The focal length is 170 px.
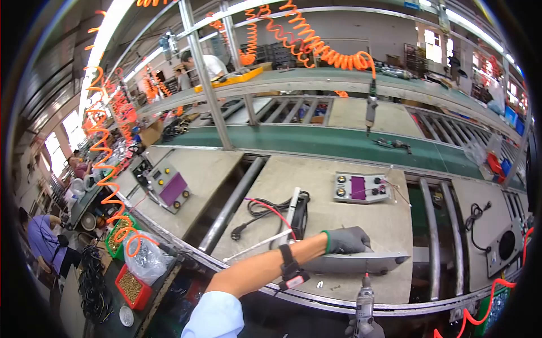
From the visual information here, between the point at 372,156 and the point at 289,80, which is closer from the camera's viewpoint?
the point at 289,80

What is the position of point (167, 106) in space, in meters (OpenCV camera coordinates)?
(-0.834, -0.503, 1.071)

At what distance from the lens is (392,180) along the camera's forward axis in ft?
2.125

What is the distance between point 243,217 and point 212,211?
423 millimetres

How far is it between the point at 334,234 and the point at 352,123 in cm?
96.1

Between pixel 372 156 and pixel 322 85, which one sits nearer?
pixel 322 85

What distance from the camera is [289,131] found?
115.4cm

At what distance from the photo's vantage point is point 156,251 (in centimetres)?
51.1

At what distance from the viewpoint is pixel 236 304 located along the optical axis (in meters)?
0.241

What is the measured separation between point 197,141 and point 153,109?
0.565 metres

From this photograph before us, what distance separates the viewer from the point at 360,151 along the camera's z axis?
0.871 metres

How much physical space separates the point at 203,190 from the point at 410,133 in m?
1.374

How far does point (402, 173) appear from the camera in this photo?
684mm

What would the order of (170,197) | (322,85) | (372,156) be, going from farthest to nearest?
(372,156)
(170,197)
(322,85)

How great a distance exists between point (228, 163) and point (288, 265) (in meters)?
0.761

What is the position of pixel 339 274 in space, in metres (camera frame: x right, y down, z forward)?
(0.195, 0.311, 0.440)

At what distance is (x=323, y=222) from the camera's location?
0.576m

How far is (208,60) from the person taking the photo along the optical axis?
166.4 centimetres

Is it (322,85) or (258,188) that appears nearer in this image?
(322,85)

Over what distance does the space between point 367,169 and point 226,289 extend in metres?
0.729

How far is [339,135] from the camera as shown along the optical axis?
1.009 meters

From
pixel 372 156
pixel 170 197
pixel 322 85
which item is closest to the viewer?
pixel 322 85

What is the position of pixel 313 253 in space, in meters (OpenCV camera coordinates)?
(0.081, 0.173, 0.334)
